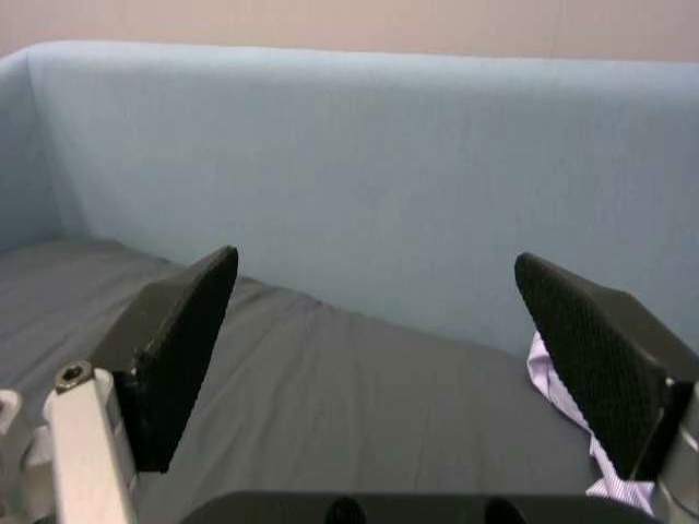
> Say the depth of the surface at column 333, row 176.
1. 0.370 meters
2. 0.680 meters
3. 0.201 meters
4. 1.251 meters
2
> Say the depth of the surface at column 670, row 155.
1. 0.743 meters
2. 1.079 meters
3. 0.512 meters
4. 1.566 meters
3
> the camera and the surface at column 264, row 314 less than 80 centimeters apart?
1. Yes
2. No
1
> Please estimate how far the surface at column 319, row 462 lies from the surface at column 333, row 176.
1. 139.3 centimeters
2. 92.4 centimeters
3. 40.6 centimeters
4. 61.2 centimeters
3
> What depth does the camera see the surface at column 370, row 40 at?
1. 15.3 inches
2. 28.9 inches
2
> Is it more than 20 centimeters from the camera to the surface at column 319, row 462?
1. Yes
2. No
1
